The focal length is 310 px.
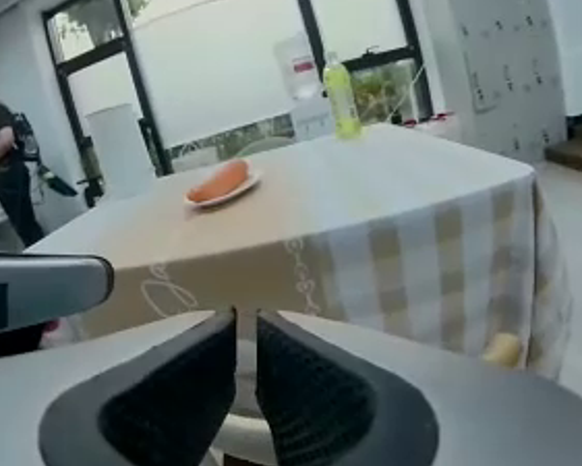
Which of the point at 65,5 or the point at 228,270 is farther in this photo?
the point at 65,5

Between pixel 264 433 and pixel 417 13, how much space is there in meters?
3.068

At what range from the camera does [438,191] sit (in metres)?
0.333

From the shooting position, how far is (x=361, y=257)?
1.097ft

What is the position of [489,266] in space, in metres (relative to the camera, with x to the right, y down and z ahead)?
(0.230, 0.046, 0.346)

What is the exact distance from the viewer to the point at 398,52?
2.495m

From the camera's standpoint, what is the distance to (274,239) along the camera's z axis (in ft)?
1.083

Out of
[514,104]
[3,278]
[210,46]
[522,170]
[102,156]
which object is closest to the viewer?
[3,278]

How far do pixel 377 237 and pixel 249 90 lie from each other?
8.719 feet

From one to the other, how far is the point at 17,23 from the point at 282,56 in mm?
2763

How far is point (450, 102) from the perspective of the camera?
222.5 centimetres

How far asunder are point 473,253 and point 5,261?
39.6 centimetres

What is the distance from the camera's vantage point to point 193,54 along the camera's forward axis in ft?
8.030

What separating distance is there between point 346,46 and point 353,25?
201 mm

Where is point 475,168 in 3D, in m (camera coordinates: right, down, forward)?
(0.230, -0.071, 0.360)

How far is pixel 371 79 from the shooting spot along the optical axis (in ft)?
8.574

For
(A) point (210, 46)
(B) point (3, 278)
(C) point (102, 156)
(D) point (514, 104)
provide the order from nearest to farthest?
(B) point (3, 278) → (C) point (102, 156) → (D) point (514, 104) → (A) point (210, 46)

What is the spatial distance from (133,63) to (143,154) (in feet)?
7.957

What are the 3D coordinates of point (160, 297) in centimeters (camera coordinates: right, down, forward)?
(-14.9, 7.9, 35.1)

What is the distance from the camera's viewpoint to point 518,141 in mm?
2035

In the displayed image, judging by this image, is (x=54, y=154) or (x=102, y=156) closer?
(x=102, y=156)

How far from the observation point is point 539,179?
0.314 metres

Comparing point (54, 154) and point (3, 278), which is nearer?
point (3, 278)
